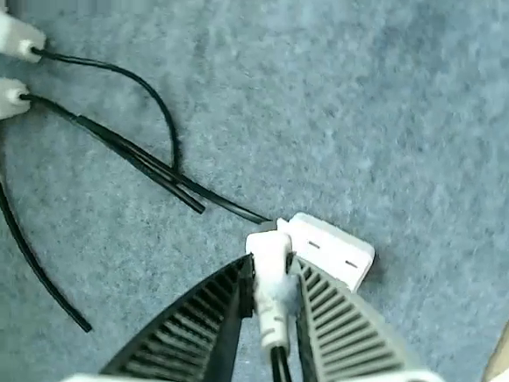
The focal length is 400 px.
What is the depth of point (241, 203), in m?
0.233
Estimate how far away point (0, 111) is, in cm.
23.4
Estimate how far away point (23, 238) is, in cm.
28.4
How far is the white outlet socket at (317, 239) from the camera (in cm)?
20.9
